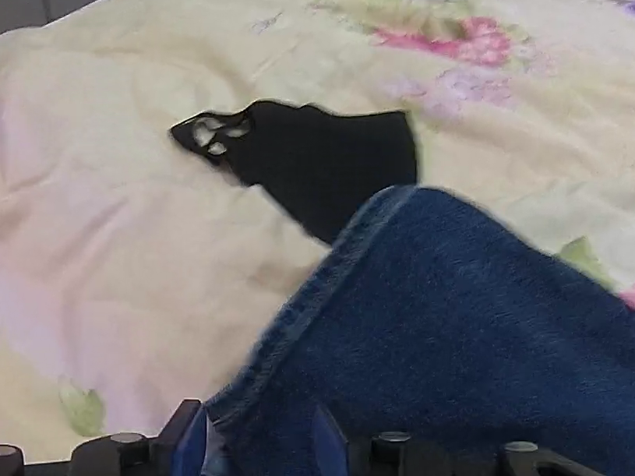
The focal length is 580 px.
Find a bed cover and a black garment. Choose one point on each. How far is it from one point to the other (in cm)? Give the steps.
Bed cover: at (21, 269), depth: about 27.3 cm
Black garment: at (319, 163), depth: about 32.8 cm
Difference across the image: about 16.5 cm
Depth difference = 32.8 - 27.3 = 5.5 cm
Straight-line distance = sqrt(difference across the image^2 + depth difference^2) = sqrt(16.5^2 + 5.5^2) = 17.4 cm
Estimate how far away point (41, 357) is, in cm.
24.6
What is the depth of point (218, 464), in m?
0.220
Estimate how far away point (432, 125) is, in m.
0.353
